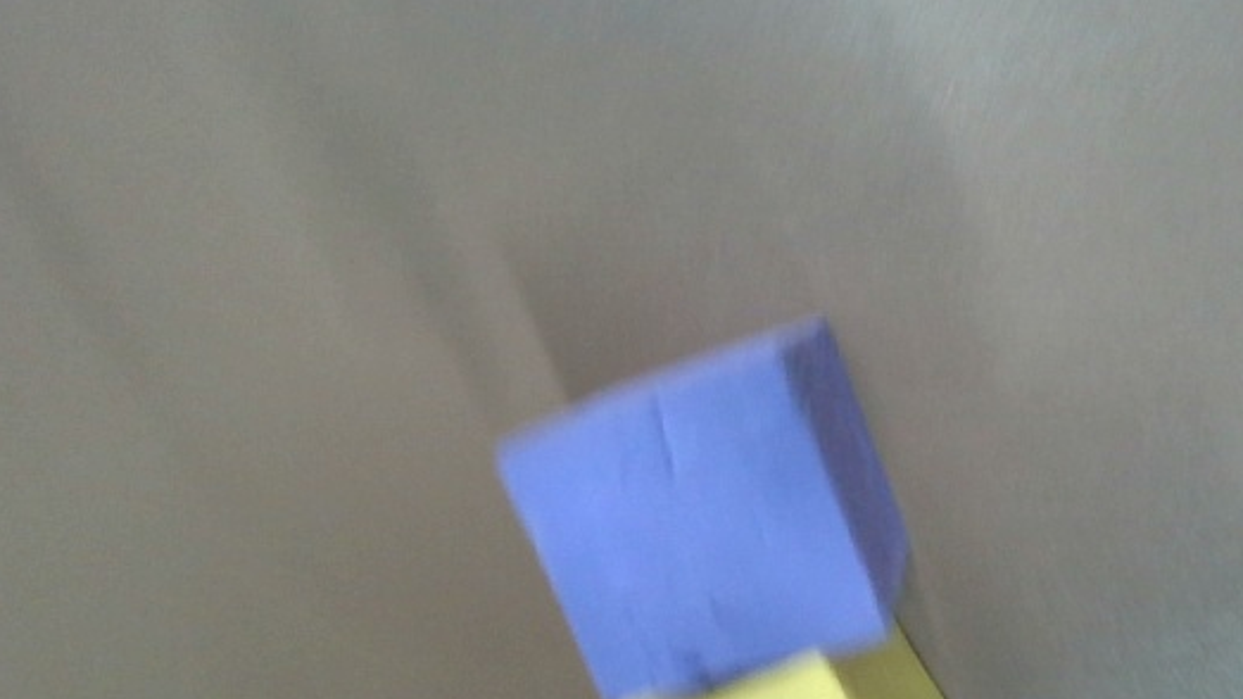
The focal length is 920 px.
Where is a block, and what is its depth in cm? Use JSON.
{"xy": [709, 509], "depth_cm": 17.6}
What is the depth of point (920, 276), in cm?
21.3
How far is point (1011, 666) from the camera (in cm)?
23.2
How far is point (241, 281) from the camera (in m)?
0.251
